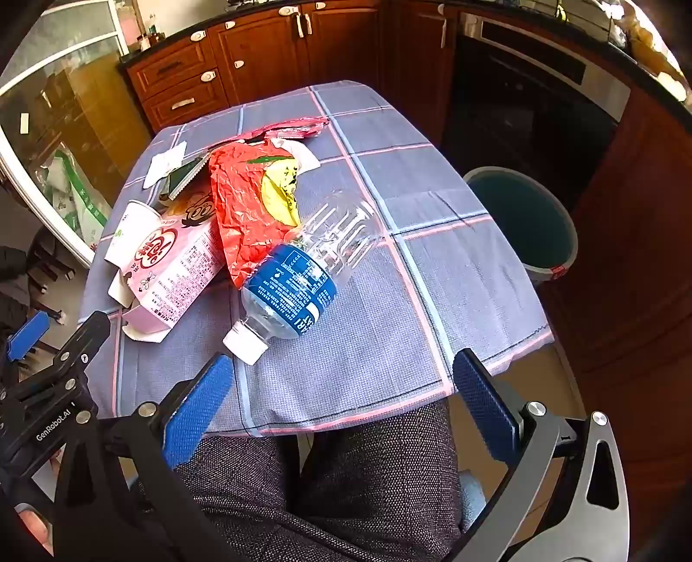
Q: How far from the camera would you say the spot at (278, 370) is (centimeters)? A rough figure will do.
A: 19 cm
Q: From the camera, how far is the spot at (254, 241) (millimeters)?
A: 206 mm
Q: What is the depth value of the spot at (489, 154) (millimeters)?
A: 684 mm
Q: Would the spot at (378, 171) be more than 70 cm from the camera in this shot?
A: No
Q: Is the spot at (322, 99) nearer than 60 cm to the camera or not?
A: Yes
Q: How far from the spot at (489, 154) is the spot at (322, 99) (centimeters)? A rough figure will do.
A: 56 cm
